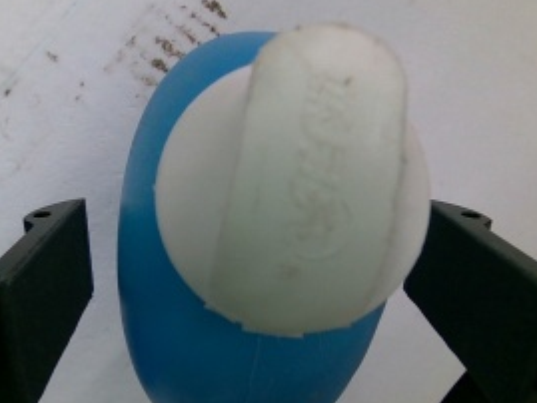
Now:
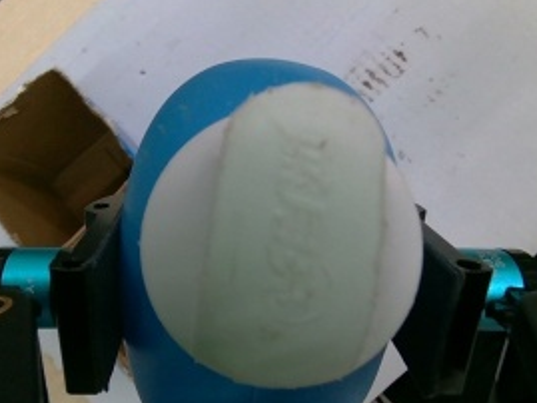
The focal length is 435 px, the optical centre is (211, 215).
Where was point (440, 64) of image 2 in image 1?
[286, 19]
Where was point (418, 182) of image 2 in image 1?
hidden
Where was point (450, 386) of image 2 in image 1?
on the gripper
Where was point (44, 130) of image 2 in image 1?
out of view
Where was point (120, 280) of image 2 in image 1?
on the gripper
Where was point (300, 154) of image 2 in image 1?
moved
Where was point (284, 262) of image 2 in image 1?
moved
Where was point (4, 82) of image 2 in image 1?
out of view
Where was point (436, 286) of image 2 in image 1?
on the gripper
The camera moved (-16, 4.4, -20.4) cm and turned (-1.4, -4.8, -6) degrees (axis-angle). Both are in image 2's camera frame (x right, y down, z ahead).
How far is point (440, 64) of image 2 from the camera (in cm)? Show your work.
Same point in image 1: (286, 19)
Lens distortion: small
Without the rotation = (286, 19) rotated by (1.4, 4.8, 6) degrees = (347, 13)
Parallax in x = 347 - 440 = -93 px
Pixels from centre = 347 - 211 = 136 px
Depth = (focal length × move right - pixels from centre × move ahead) / parallax = (435 × (-16) - 136 × (-20.4)) / (-93) = (-6960 - (-2774.4)) / (-93) = -4185.6 / (-93) = 45.0 cm
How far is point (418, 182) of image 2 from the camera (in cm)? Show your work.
Same point in image 1: hidden, so can't triangulate
Depth by eye ≈ 44.1 cm
